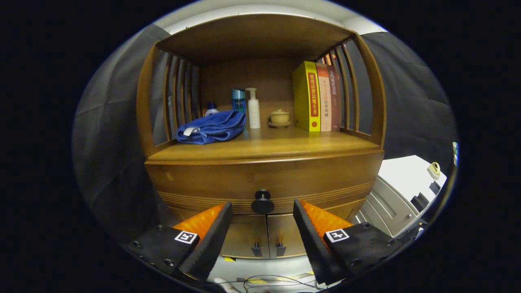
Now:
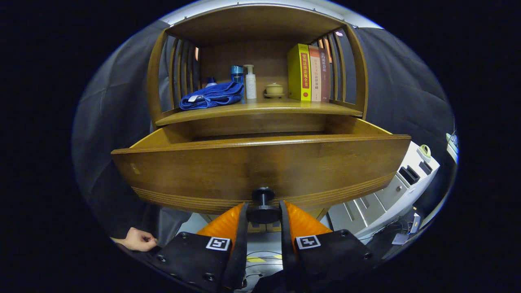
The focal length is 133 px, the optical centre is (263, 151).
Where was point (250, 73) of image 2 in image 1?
[252, 98]
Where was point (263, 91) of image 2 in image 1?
[267, 119]
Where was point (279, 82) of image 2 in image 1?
[284, 109]
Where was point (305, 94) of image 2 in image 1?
[314, 124]
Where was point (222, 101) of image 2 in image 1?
[220, 137]
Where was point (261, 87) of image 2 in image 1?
[265, 115]
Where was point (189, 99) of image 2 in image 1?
[184, 132]
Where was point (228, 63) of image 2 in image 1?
[229, 86]
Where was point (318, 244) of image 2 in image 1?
on the gripper
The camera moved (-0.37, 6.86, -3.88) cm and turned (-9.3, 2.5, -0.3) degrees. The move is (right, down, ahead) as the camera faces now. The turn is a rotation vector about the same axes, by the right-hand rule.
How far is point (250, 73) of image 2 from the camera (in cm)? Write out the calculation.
Match in image 1: (252, 98)
Lens distortion: too large to triangulate
Estimated depth ≈ 48.2 cm
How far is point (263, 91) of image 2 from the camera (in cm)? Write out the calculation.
Match in image 1: (267, 119)
Lens distortion: too large to triangulate
Estimated depth ≈ 55.4 cm
